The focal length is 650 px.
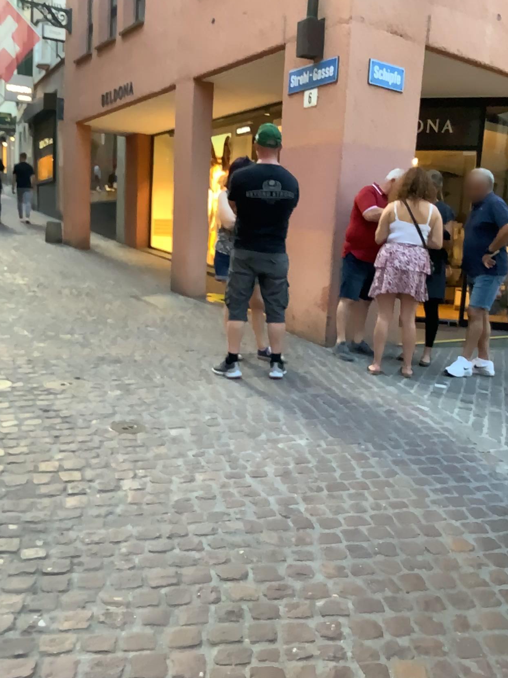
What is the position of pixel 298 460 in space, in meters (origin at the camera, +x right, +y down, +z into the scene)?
(0.22, 0.61, 3.25)

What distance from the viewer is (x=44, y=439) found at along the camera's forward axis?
333 cm

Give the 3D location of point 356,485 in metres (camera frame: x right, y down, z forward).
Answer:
(0.47, 0.67, 2.98)

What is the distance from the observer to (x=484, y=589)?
2175 mm

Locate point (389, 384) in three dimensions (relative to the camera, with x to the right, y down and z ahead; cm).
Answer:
(99, 33, 475)

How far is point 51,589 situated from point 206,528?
64 cm

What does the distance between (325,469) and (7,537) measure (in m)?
1.46

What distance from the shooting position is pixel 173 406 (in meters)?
4.02

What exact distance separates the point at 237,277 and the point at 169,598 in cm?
290

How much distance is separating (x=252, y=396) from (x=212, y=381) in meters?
0.42

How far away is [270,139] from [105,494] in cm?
282

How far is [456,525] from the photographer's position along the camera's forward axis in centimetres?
262

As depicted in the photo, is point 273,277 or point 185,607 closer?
point 185,607

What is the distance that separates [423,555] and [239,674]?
92cm

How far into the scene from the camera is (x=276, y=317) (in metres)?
4.77

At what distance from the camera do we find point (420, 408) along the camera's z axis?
4.18 meters

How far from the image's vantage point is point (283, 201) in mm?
4498

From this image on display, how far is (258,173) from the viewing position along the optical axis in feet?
14.9

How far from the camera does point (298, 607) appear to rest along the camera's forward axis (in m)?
2.05
